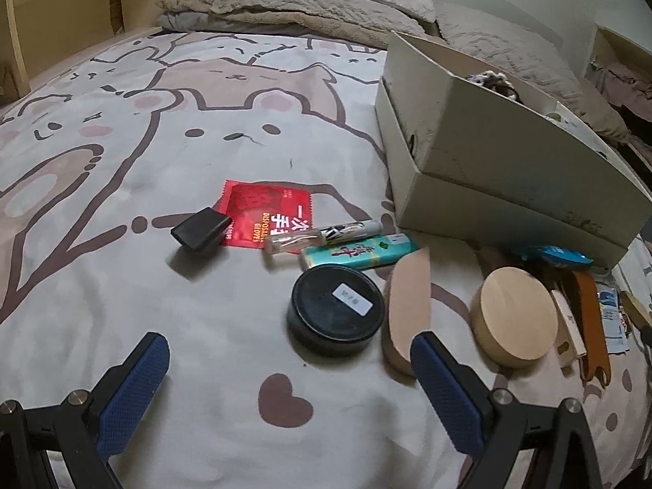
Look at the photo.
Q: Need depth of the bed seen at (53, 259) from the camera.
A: around 5.8in
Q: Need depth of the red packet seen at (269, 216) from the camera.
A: around 7.6in
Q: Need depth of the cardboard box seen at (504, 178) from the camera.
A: around 6.1in
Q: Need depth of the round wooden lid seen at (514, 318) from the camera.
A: around 5.2in
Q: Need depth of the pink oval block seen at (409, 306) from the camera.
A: around 5.7in
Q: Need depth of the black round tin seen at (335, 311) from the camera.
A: around 5.4in
